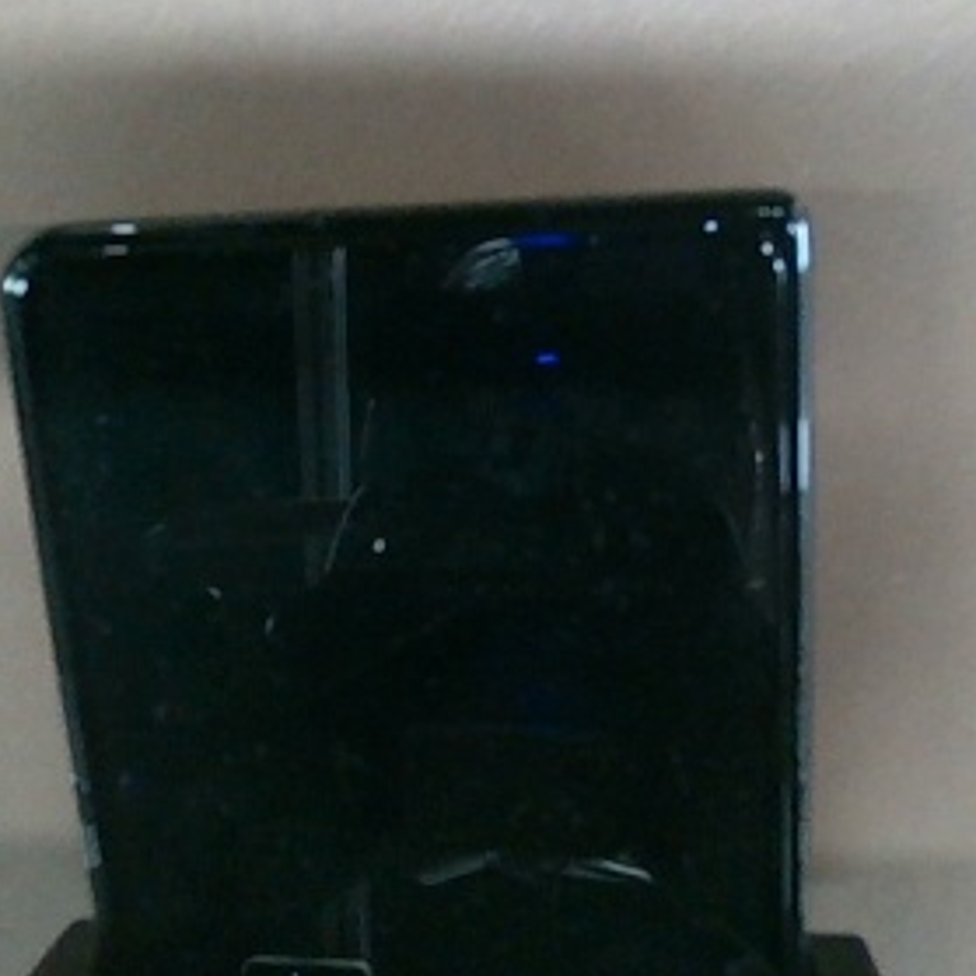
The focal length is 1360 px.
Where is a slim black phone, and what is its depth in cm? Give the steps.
Pixel: (425, 498)
Opposite edges: (75, 757), (802, 757)
Apparent size = 802 - 75 = 727 px
Actual size ≈ 6.8 cm
Distance = focal length · actual size / apparent size = 1360 · 6.8 / 727 = 12.7 cm
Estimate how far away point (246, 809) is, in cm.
12.8
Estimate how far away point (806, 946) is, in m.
0.131
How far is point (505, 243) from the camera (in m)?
0.111
